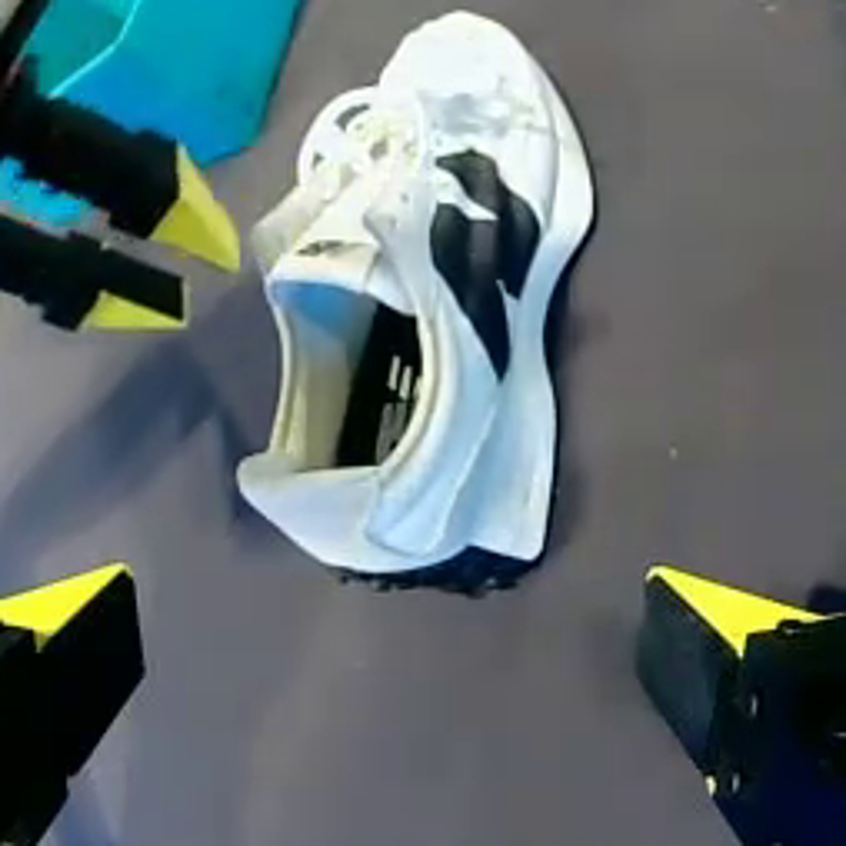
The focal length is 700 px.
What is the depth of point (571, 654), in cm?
25.5
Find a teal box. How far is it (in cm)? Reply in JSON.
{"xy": [164, 31], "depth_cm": 45.3}
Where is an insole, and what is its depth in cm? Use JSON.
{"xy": [388, 374], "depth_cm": 30.7}
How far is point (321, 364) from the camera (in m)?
0.295
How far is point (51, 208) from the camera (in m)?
0.689
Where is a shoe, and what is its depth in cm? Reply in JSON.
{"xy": [424, 238], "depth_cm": 25.5}
